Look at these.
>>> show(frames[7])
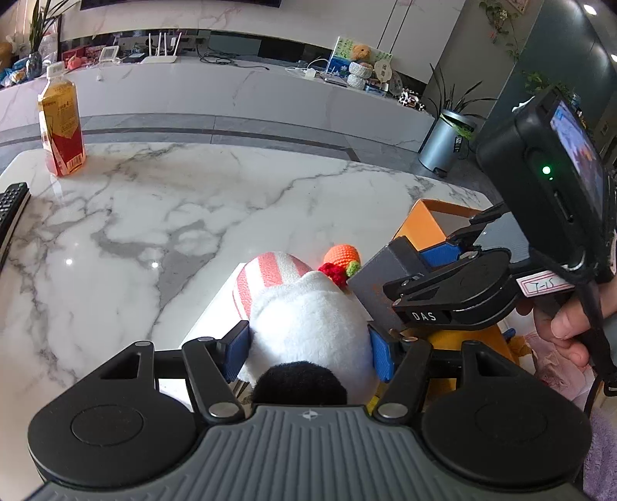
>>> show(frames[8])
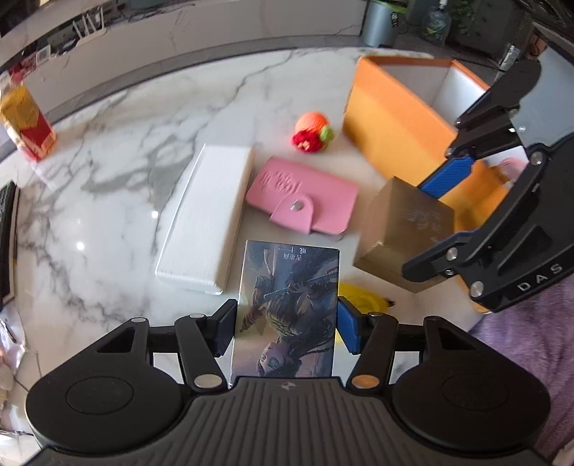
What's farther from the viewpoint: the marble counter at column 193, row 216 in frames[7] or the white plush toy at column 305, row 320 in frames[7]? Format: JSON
{"value": "marble counter"}
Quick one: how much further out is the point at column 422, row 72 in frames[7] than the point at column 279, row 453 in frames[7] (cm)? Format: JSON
{"value_cm": 150.6}
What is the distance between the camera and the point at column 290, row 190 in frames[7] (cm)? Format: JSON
{"value_cm": 41.8}
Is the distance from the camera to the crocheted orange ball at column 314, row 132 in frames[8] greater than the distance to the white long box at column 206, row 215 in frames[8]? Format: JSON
{"value": true}
